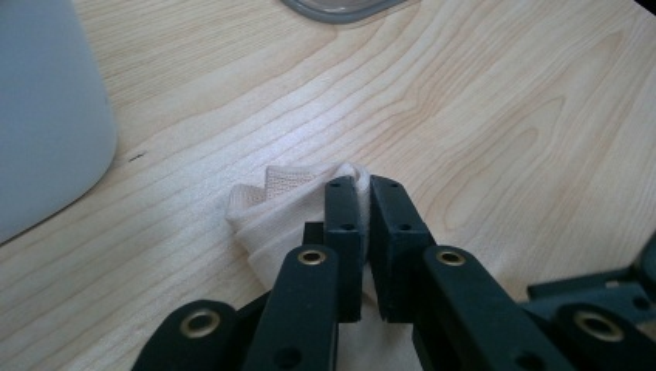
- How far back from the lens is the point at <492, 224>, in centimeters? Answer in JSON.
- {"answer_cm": 16.3}
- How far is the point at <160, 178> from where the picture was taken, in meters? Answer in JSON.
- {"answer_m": 0.130}
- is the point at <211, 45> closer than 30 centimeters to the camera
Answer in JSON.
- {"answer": true}
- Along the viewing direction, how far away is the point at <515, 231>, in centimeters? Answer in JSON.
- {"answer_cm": 16.5}
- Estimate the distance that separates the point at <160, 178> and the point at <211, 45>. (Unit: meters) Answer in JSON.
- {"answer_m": 0.078}
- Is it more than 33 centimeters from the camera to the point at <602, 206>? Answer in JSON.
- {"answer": false}
